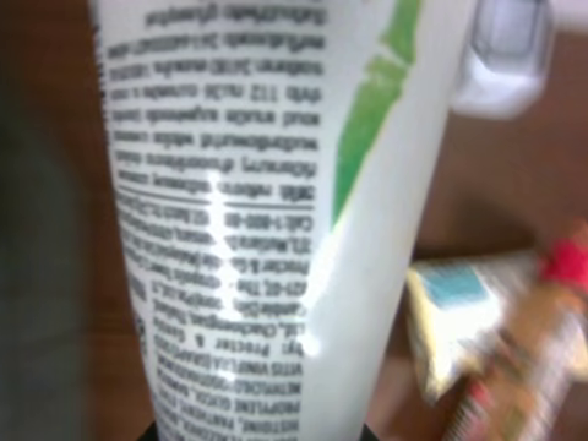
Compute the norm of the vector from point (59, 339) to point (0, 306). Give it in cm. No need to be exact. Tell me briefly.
Straight-line distance, point (59, 339) to point (0, 306): 7cm.
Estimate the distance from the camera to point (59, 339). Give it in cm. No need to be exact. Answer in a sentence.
In this image, the depth of point (59, 339) is roughly 38cm.
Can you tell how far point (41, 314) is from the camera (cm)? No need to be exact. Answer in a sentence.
Relative to the camera, point (41, 314) sits at a depth of 38cm.
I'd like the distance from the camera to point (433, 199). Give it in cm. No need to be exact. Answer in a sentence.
The range from the camera to point (433, 199) is 49cm.
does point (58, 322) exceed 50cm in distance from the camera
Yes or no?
no
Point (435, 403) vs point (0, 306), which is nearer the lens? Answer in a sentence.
Comparing how far point (435, 403) and point (0, 306) are from the camera, the nearer is point (0, 306).
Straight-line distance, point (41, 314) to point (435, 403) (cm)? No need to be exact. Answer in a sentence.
The straight-line distance between point (41, 314) and point (435, 403) is 42cm.
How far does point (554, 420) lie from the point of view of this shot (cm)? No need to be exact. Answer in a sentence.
Point (554, 420) is at a depth of 46cm.
